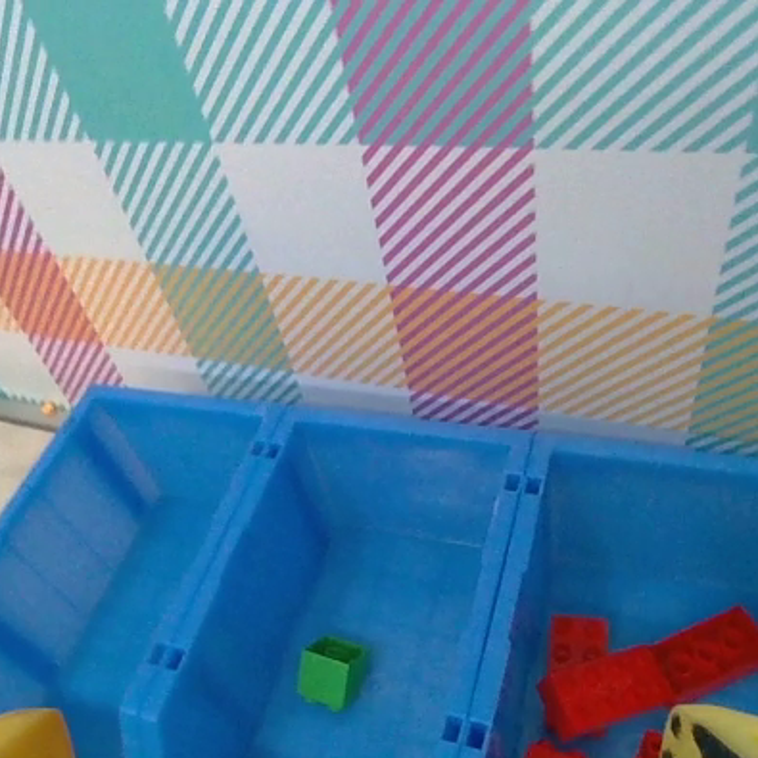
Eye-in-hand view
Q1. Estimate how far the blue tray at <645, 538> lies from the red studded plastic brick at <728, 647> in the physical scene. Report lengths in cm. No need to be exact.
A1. That's roughly 7 cm.

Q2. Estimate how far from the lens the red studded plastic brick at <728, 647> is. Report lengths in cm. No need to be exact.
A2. Estimated at 41 cm.

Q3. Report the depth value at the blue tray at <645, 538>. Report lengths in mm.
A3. 434 mm from the camera.

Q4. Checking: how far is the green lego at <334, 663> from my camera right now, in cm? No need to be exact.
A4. 44 cm from the camera.

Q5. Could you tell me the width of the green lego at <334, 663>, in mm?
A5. The green lego at <334, 663>: about 37 mm.

